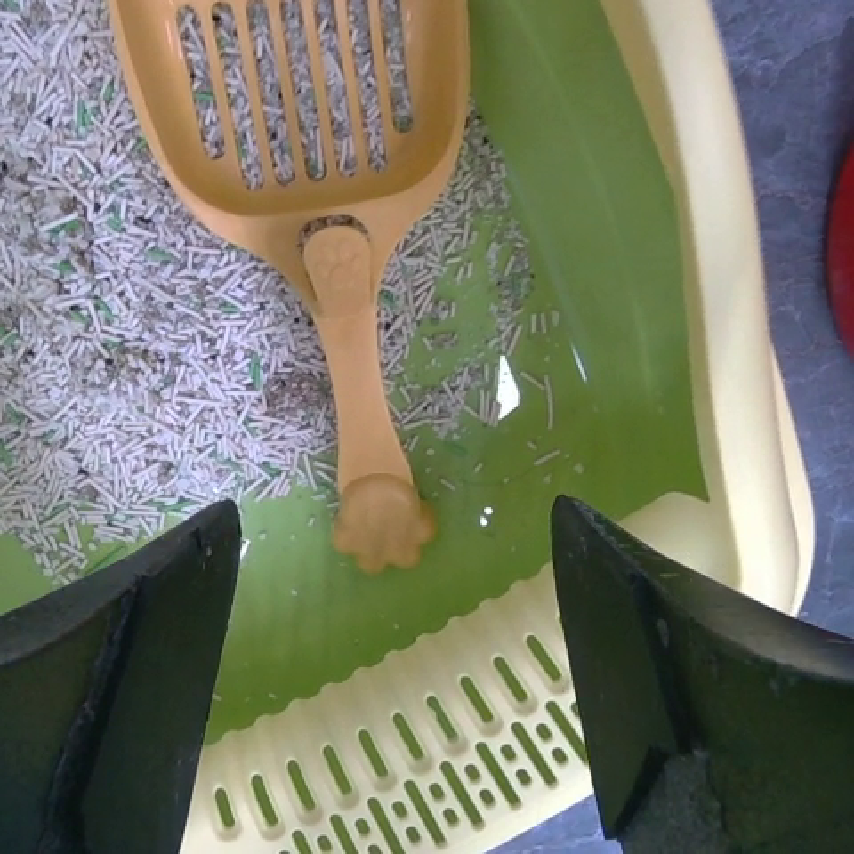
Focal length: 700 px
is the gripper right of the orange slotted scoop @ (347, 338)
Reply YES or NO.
YES.

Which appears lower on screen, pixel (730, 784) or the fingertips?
Pixel (730, 784).

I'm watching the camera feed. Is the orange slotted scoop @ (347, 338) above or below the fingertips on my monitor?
Above.

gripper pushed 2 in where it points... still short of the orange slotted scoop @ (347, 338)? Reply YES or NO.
YES.

